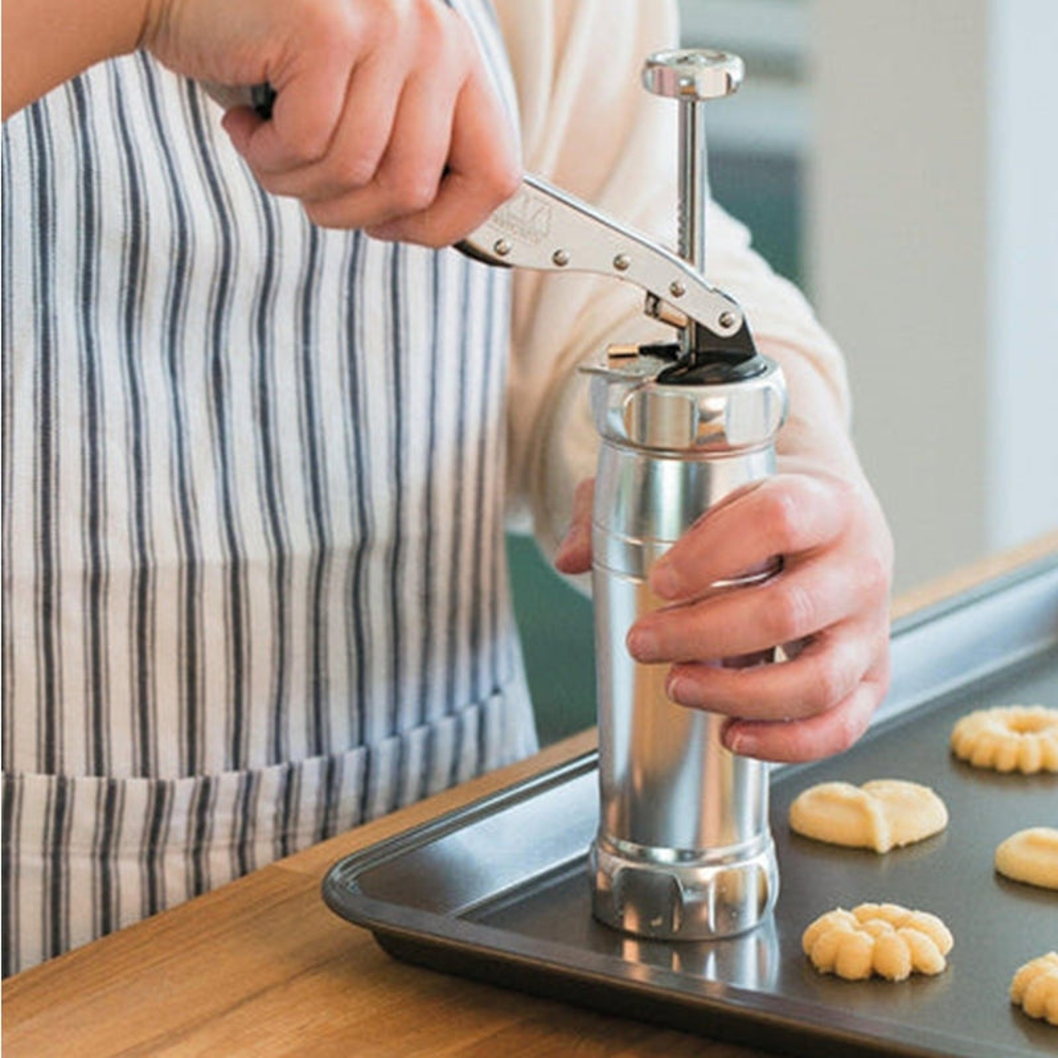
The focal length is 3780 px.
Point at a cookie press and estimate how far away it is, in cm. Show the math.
Position in the image: (639, 513)
Endpoints: (646, 64), (685, 936)
Size in pixels = √((685 − 646)² + (936 − 64)²) = 873 px
Actual size ≈ 27.4 cm
Depth = focal length × actual size ÷ size in pixels = 3780 × 27.4 ÷ 873 = 118.6 cm
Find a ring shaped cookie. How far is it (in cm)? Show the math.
Position in the image: (877, 942)
Endpoints: (802, 942), (951, 942)
Size in pixels = 951 − 802 = 149 px
Actual size ≈ 4.7 cm
Depth = focal length × actual size ÷ size in pixels = 3780 × 4.7 ÷ 149 = 119.2 cm
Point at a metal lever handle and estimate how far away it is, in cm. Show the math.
Position in the image: (581, 247)
Endpoints: (208, 85), (747, 327)
Size in pixels = √((747 − 208)² + (327 − 85)²) = 591 px
Actual size ≈ 18.0 cm
Depth = focal length × actual size ÷ size in pixels = 3780 × 18.0 ÷ 591 = 115.1 cm
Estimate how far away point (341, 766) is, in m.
1.486
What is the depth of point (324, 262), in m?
1.463
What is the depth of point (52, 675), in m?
1.412
